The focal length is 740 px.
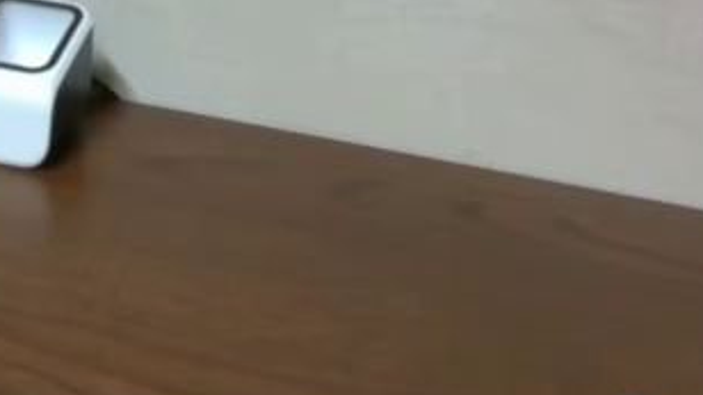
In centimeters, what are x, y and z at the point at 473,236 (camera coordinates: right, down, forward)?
(7.9, 2.6, 52.1)

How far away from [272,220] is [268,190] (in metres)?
0.041

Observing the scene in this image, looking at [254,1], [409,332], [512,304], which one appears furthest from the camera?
[254,1]

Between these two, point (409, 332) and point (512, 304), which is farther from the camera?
point (512, 304)

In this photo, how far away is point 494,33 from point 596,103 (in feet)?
0.317

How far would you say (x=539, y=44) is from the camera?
58.6 centimetres

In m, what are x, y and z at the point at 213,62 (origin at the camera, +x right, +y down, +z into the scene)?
(-0.114, -0.110, 0.598)

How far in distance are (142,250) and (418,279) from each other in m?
0.166

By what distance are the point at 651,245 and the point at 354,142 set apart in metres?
0.229

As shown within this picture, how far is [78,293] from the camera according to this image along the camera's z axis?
1.230ft

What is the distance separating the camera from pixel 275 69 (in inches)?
23.61

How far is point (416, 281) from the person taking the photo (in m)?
0.456

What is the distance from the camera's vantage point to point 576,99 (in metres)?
0.604

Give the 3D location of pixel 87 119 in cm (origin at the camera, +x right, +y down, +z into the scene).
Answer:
(-20.9, -6.2, 56.2)

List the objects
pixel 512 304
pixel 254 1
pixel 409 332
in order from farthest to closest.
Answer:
pixel 254 1, pixel 512 304, pixel 409 332

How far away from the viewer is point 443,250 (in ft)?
1.629

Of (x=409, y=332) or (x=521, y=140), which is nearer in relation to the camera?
(x=409, y=332)

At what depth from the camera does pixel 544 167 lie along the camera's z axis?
0.631m

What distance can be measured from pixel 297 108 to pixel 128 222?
21.0cm

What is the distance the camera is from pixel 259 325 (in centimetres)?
38.6

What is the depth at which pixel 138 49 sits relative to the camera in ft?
1.948

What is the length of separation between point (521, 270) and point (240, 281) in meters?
0.185
